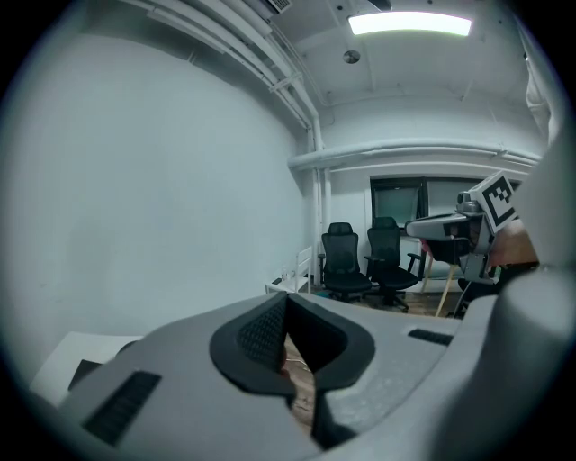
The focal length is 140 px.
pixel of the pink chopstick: Pink chopstick not visible
more distant of point (x=274, y=173) / point (x=222, y=111): Point (x=274, y=173)
white chair position in the image: (x=300, y=270)
